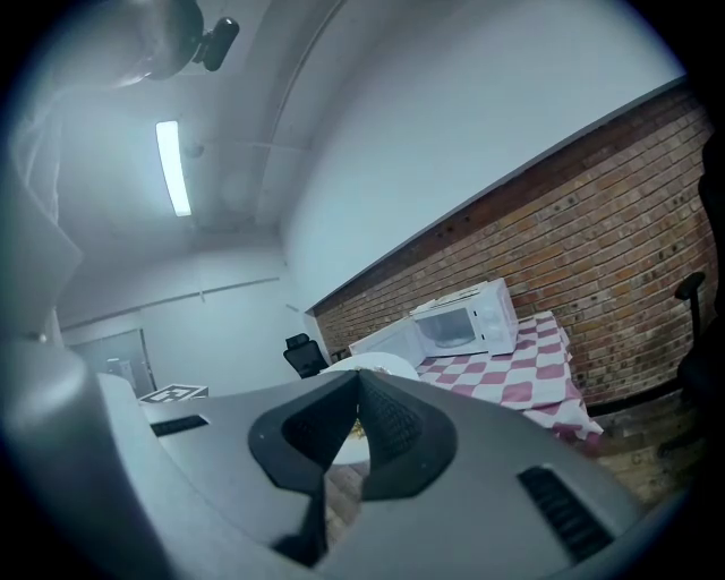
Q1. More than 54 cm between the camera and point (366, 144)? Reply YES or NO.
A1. YES

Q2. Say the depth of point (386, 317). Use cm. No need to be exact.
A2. 150 cm

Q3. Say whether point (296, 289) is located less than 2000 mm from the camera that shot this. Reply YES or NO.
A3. NO

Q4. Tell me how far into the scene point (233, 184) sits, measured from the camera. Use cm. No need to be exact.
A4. 175 cm

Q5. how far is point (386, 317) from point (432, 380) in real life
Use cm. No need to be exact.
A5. 90 cm

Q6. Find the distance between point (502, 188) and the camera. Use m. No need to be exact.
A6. 0.66 m

